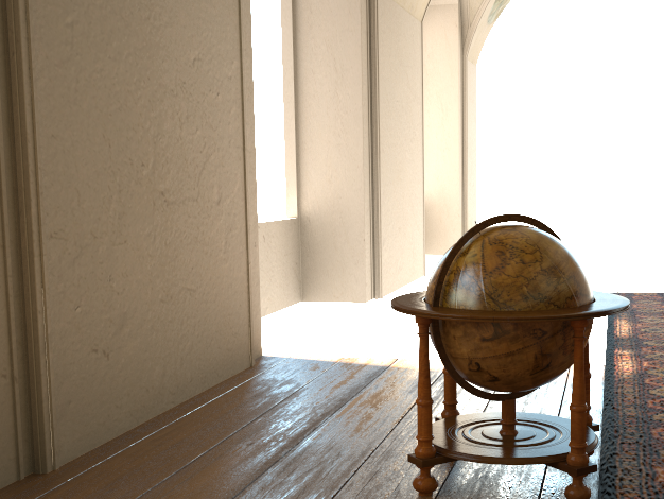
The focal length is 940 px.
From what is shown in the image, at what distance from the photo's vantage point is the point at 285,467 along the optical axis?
5.38 metres

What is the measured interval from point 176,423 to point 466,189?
14652 millimetres

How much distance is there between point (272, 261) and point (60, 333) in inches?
245

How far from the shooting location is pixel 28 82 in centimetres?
532

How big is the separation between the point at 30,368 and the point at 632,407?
3.95 metres

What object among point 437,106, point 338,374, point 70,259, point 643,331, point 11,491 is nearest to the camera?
point 11,491

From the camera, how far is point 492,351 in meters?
4.66

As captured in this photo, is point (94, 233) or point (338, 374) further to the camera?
point (338, 374)

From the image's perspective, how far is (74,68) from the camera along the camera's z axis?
5755 mm

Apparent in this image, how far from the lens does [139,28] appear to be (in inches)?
256

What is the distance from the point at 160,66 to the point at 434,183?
1376 centimetres

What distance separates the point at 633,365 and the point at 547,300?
11.9 feet

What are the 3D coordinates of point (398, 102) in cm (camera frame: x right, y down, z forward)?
(99, -217, 1397)

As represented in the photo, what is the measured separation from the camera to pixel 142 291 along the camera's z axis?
652 centimetres

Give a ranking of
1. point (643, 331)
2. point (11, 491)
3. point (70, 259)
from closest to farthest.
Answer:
point (11, 491) → point (70, 259) → point (643, 331)

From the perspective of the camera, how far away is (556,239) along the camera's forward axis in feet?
16.1

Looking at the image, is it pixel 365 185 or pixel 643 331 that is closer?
pixel 643 331

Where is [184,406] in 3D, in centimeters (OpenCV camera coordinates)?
(-108, 115, 697)

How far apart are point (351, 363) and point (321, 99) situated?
16.8 ft

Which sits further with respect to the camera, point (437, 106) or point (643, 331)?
point (437, 106)

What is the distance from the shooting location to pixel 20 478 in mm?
5328

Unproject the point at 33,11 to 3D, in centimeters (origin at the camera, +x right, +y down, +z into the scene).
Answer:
(-164, -131, 537)

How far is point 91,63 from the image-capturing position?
5.94m
